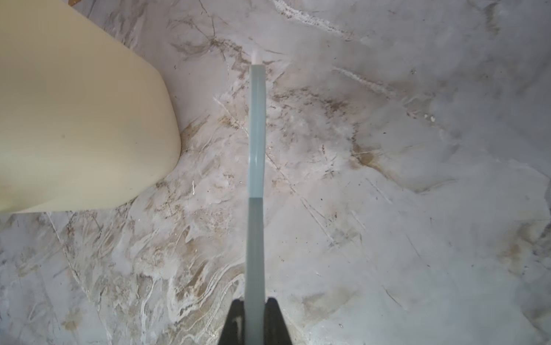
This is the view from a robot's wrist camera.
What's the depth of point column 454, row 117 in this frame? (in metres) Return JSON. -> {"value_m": 0.231}
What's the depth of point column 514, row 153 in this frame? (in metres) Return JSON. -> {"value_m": 0.213}
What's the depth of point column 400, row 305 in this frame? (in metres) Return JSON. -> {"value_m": 0.228}
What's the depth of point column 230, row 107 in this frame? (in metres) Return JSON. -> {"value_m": 0.321}
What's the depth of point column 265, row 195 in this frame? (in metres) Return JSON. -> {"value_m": 0.292}
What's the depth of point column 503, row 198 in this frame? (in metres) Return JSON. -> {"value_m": 0.212}
